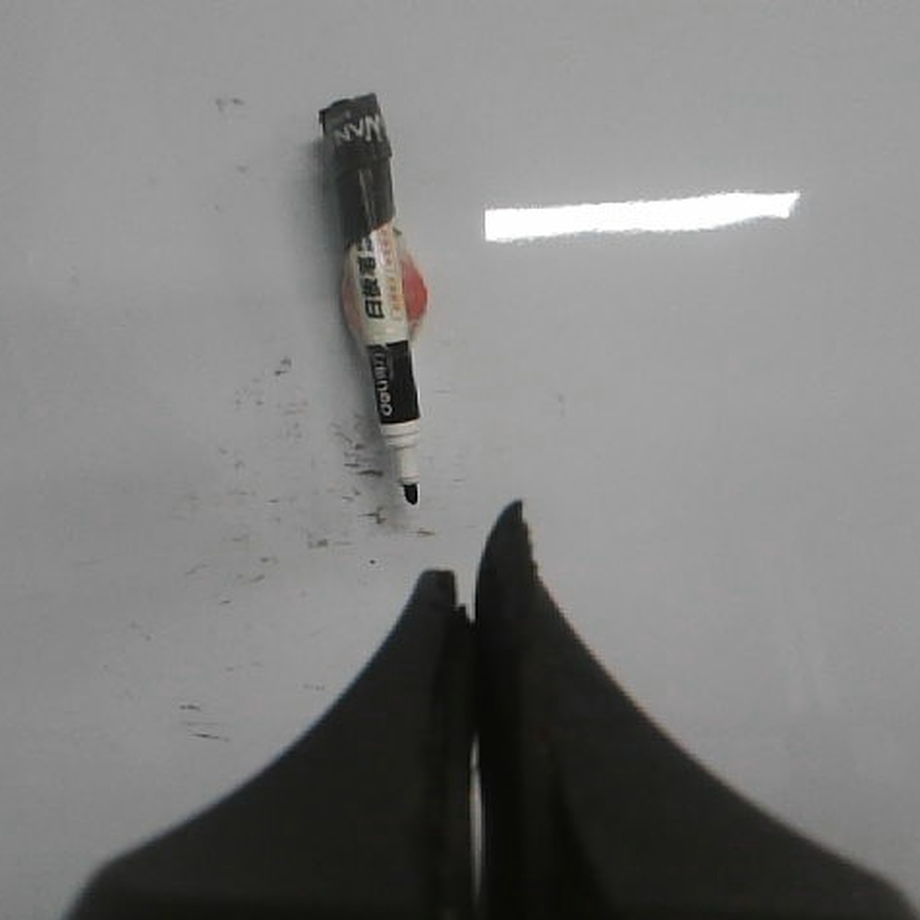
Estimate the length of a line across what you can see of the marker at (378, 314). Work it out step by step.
Physical size ≈ 12.9 cm
Edge pixels: (350, 99), (401, 484)
Size in the image = √((401 − 350)² + (484 − 99)²) = 388 px
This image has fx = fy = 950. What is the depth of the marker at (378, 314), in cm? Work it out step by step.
Depth = focal length × physical size / size in the image = 950 × 12.9 / 388 = 31.6 cm
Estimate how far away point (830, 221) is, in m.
0.34
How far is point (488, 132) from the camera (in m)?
0.33
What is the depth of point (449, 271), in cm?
34.1
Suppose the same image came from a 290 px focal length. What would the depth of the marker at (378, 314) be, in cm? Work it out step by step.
Depth = focal length × physical size / size in the image = 290 × 12.9 / 388 = 9.6 cm
